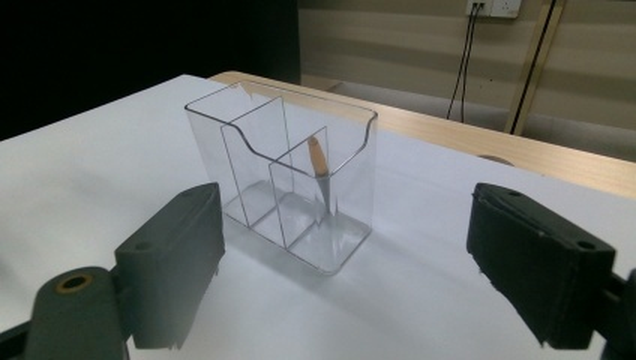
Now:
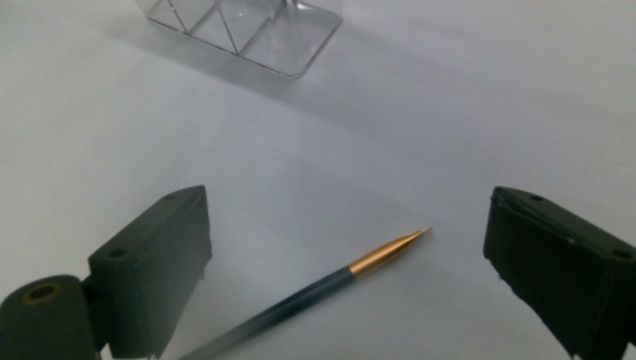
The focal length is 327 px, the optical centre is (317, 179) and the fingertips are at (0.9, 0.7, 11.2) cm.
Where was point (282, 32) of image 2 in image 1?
[324, 234]
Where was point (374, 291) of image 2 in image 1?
out of view
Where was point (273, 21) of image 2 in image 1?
[319, 225]
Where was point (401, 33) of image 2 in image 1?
[419, 246]
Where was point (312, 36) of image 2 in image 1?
[347, 241]
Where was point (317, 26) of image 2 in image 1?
[352, 233]
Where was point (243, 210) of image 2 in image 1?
out of view
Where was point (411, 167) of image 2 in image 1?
out of view
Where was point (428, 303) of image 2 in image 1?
out of view
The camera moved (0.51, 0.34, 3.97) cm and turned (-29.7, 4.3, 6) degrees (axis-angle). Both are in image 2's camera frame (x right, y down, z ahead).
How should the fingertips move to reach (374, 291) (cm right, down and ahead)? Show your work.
Same point in image 1: out of view, so can't triangulate
Depth ≈ 14.0 cm
Right of the camera = (x - centre x) × depth / focal length = (374 - 317) × 14.0 / 327 = 2.4 cm
Down from the camera = (y - centre y) × depth / focal length = (291 - 179) × 14.0 / 327 = 4.8 cm
From the fingertips = (right, down, depth) - fingertips = (2.4, 4.8, 14.0) - (0.9, 0.7, 11.2) = (1.5, 4.1, 2.8) cm
Between the fingers? no
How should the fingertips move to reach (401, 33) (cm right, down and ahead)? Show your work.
Same point in image 1: (419, 246)
Lens distortion: small
With the camera's turn undone = (419, 246) rotated by (29.7, -4.3, -6) degrees = (393, 62)
Disparity in y = 62 - 33 = 29 px
Pixels from centre = 62 - 179 = -117 px
Depth = (focal length × move down - pixels from centre × move ahead) / disparity = (327 × 0.34 - (-117) × 3.97) / 29 = (111.18 - (-464.49)) / 29 = 575.67 / 29 = 19.9 cm
Right of the camera = (x - centre x) × depth / focal length = (401 - 317) × 19.9 / 327 = 5.1 cm
Down from the camera = (y - centre y) × depth / focal length = (33 - 179) × 19.9 / 327 = -8.9 cm
From the fingertips = (right, down, depth) - fingertips = (5.1, -8.9, 19.9) - (0.9, 0.7, 11.2) = (4.2, -9.6, 8.7) cm
Between the fingers? no
